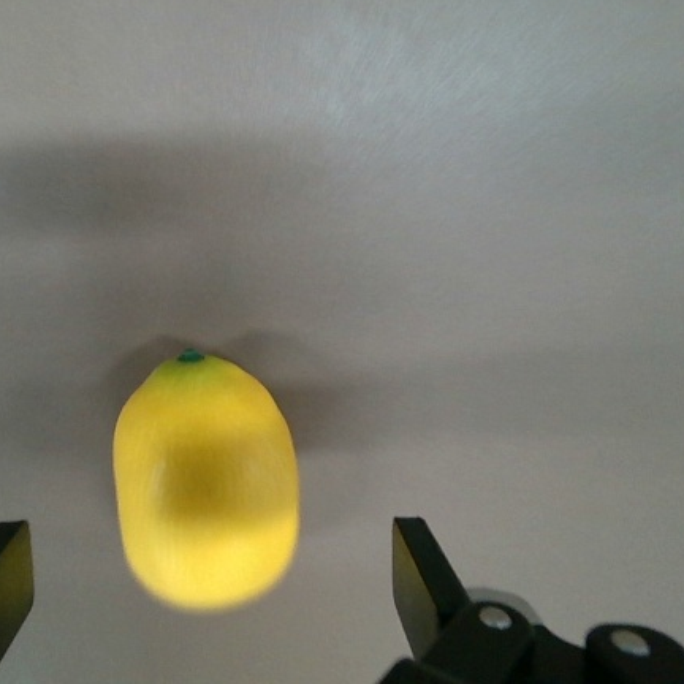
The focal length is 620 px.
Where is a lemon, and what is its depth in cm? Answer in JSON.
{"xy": [205, 450], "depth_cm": 18.6}
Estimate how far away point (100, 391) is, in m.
0.238
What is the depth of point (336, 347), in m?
0.232
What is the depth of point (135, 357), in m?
0.234
